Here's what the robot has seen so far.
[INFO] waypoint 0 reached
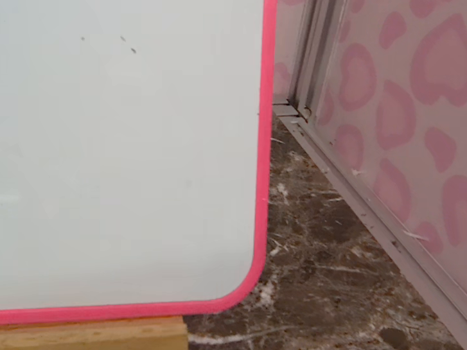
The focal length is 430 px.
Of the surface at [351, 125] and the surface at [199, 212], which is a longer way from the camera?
the surface at [351, 125]
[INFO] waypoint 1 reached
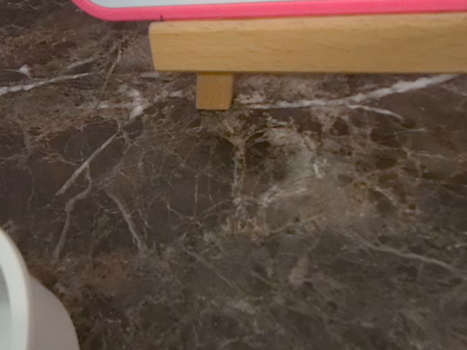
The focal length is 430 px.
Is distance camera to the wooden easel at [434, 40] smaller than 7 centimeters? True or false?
false
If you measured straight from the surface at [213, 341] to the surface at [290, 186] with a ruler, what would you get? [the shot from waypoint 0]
approximately 16.6 centimeters
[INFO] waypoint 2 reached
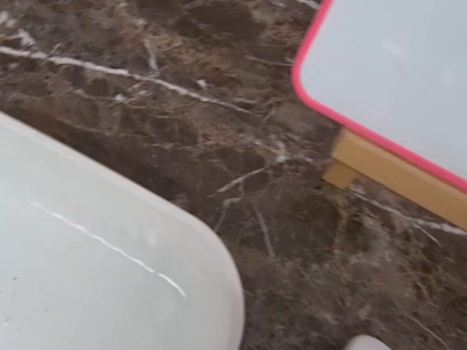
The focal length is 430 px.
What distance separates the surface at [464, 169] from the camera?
approximately 30.7 centimeters
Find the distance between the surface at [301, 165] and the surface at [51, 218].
approximately 19.4 centimeters
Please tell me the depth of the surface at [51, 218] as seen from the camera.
approximately 28.5 centimeters
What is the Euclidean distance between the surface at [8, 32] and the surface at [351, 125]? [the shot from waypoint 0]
approximately 41.9 centimeters
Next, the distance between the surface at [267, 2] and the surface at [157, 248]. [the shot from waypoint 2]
approximately 27.2 centimeters
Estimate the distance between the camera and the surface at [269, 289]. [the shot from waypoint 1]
approximately 18.7 centimeters
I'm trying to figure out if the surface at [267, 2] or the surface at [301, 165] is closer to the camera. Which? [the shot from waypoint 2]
the surface at [301, 165]
